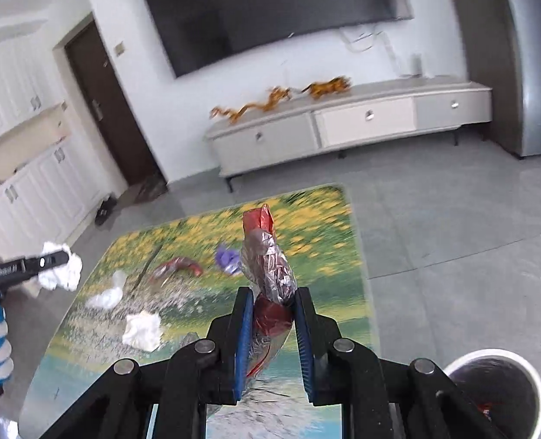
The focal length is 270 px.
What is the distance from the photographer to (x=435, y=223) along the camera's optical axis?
0.917 meters

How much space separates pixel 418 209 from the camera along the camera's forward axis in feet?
3.331

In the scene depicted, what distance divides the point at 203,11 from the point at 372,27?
1026mm

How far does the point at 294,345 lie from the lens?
0.835 feet

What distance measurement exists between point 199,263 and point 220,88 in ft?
4.838

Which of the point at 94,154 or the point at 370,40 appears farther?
the point at 94,154

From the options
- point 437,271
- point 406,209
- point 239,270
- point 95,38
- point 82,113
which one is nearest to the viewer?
point 239,270

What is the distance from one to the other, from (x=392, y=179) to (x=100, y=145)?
2852mm

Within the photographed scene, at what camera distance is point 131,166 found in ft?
8.687

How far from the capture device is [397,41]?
1.256m

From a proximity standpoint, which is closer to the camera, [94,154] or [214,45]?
[214,45]

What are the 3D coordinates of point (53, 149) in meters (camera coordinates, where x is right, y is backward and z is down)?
(-2.146, -1.909, -0.718)

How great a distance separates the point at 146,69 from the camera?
1505 millimetres

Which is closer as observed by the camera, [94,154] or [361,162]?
[361,162]

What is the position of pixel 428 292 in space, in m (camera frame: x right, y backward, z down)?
(0.489, -0.700, 0.223)

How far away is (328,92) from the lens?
4.629 feet

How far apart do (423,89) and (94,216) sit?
304.4 cm

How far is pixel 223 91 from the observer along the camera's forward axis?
1574mm

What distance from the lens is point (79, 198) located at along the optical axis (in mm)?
2207

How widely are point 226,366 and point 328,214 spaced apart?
1.215 ft

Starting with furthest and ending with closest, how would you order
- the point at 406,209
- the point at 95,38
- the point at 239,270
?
the point at 95,38
the point at 406,209
the point at 239,270

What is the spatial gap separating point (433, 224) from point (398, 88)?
0.824 meters

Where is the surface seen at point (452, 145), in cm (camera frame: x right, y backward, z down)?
(113.2, -133.1, -46.9)
